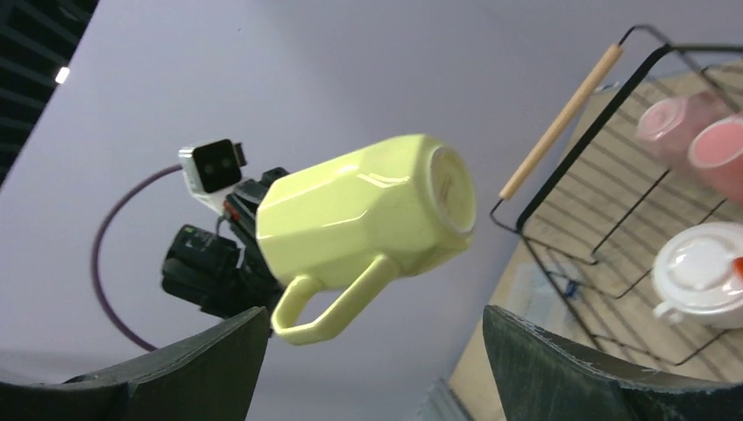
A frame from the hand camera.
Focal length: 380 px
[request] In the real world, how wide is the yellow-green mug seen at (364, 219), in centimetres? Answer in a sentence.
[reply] It's about 7.5 cm across.
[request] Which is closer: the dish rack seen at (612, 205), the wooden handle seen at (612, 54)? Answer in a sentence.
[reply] The wooden handle is closest.
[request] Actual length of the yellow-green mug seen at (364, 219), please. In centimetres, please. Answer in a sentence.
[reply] That's around 12.5 cm.
